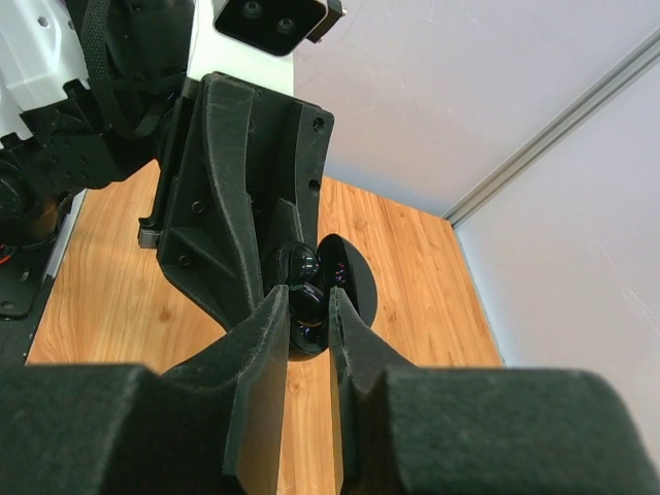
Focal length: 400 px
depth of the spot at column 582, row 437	3 cm
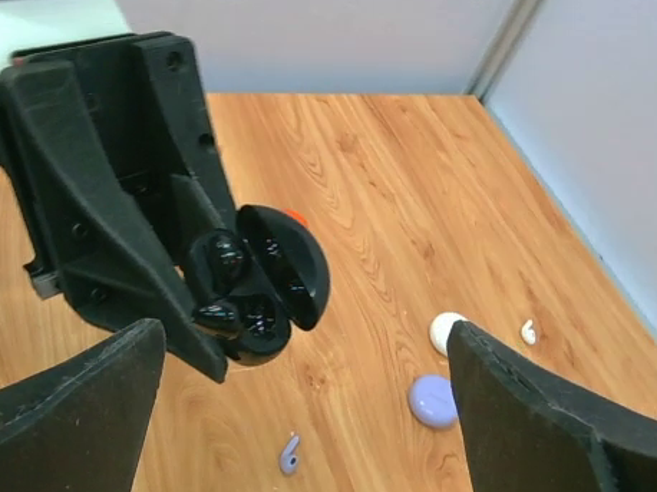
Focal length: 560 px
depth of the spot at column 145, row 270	19 cm
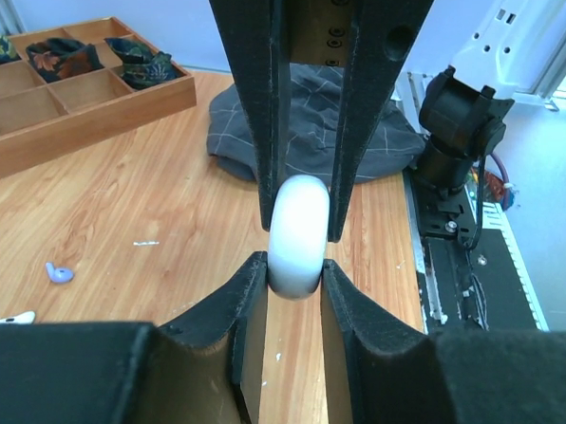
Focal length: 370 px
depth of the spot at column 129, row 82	54 cm
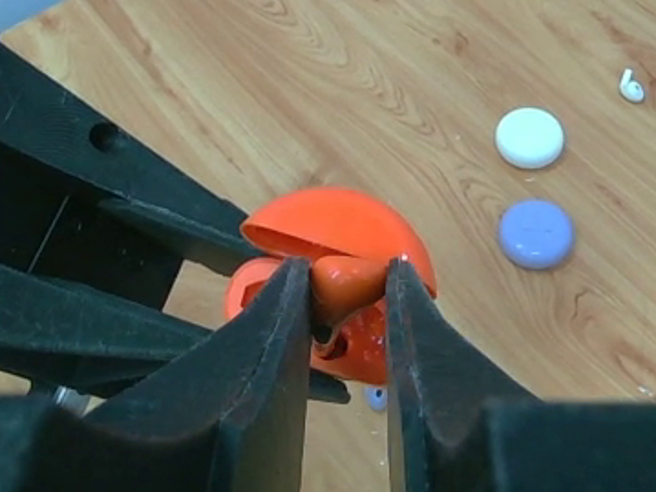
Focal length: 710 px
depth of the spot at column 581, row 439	3 cm
